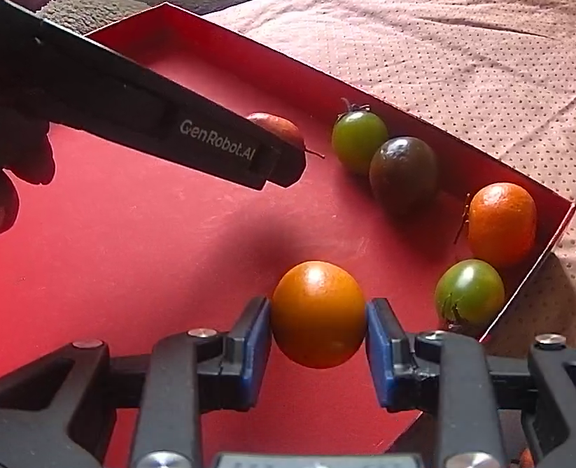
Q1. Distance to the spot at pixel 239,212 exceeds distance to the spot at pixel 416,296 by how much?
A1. 4.1 centimetres

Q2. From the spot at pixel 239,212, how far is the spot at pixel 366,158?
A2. 7.1 centimetres

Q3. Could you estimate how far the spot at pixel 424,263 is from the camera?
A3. 23.6 centimetres

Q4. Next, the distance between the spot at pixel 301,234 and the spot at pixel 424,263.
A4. 6.0 centimetres

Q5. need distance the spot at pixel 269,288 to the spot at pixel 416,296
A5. 6.5 centimetres

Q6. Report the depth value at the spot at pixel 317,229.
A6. 25.6 centimetres

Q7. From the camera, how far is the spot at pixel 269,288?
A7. 23.4 centimetres

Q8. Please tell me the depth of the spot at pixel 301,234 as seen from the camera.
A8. 25.4 centimetres

